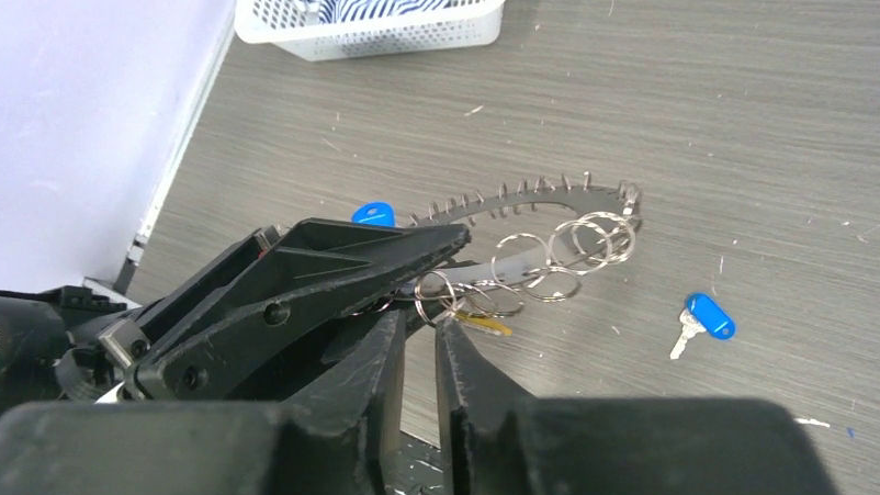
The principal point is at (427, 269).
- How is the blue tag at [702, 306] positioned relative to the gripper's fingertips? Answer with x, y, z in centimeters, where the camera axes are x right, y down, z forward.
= (25.9, 1.7, 28.8)
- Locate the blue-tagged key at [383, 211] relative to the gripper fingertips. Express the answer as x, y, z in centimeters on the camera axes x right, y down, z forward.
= (-1.9, -4.8, 9.3)
